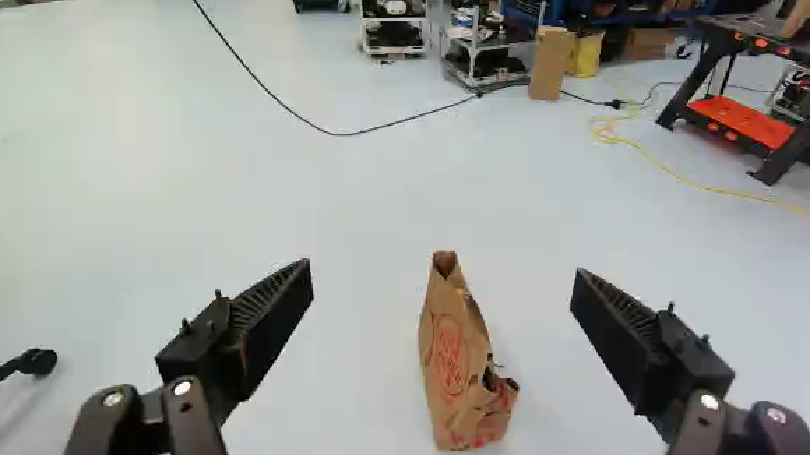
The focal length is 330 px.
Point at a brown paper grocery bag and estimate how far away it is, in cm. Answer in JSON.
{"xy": [462, 364], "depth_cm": 74.4}
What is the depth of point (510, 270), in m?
1.236
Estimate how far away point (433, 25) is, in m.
3.667
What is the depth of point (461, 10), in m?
2.724
